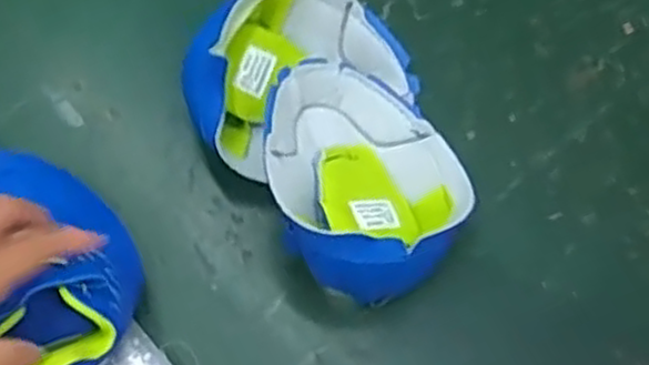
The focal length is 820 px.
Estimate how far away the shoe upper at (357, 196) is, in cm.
56.8
